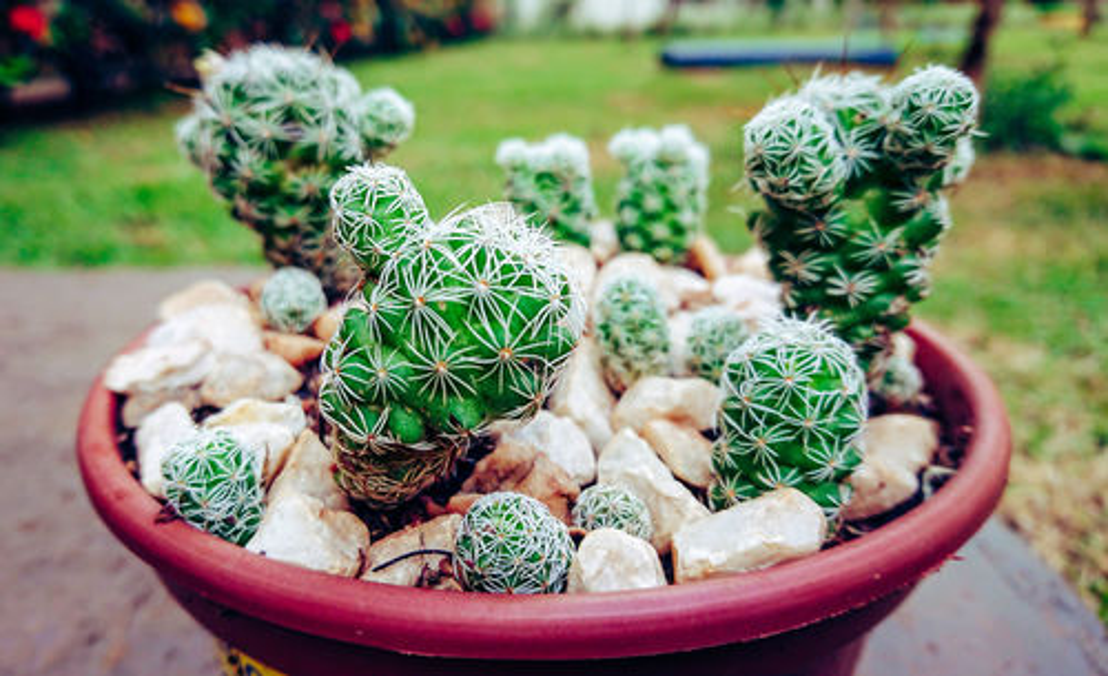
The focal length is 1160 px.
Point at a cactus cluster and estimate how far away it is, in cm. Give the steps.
Location: (435, 333)
Edges: (386, 506), (475, 209)
Span in pixels = √((475 − 386)² + (506 − 209)²) = 310 px
Physical span ≈ 6.3 cm
Depth = focal length × physical span / span in pixels = 1160 × 6.3 / 310 = 23.6 cm
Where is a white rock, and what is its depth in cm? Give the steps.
Location: (750, 535)
Edges: (674, 559), (823, 513)
Span in pixels = √((823 − 674)² + (559 − 513)²) = 156 px
Physical span ≈ 3.5 cm
Depth = focal length × physical span / span in pixels = 1160 × 3.5 / 156 = 26.0 cm
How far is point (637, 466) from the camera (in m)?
0.298
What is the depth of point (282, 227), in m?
0.340
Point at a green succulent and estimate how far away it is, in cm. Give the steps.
Location: (860, 196)
Edges: (832, 324), (883, 85)
Span in pixels = √((883 − 832)² + (324 − 85)²) = 244 px
Physical span ≈ 6.4 cm
Depth = focal length × physical span / span in pixels = 1160 × 6.4 / 244 = 30.4 cm
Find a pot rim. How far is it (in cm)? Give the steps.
Location: (570, 615)
Edges: (138, 555), (982, 521)
Span in pixels = √((982 − 138)² + (555 − 521)²) = 845 px
Physical span ≈ 17.5 cm
Depth = focal length × physical span / span in pixels = 1160 × 17.5 / 845 = 24.0 cm
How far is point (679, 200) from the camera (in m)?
0.389
